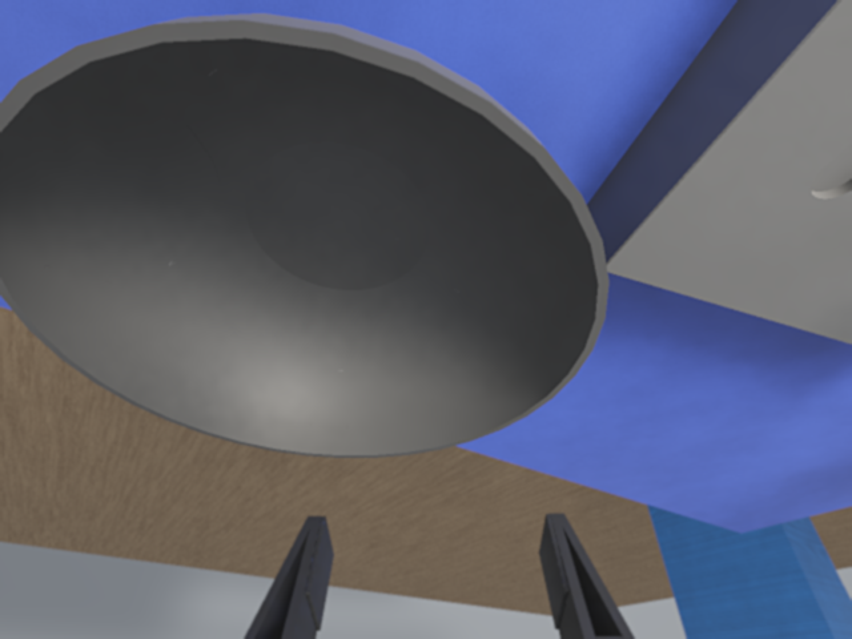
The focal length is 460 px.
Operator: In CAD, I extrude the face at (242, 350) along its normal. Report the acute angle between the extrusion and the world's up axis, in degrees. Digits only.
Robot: 54
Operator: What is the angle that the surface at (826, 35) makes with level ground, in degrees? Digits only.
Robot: 0
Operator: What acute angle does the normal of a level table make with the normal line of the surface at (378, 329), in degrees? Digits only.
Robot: 36
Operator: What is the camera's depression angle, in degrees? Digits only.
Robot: 40
